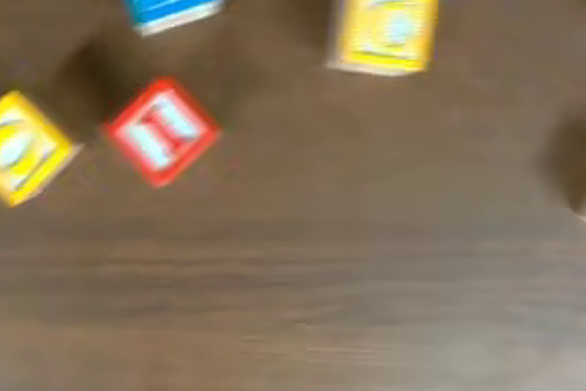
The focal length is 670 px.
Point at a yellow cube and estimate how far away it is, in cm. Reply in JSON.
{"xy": [13, 145], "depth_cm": 24.1}
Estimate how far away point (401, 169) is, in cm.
28.6
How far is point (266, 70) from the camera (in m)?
0.275
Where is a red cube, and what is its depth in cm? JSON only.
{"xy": [163, 130], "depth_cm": 24.5}
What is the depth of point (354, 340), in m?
0.297
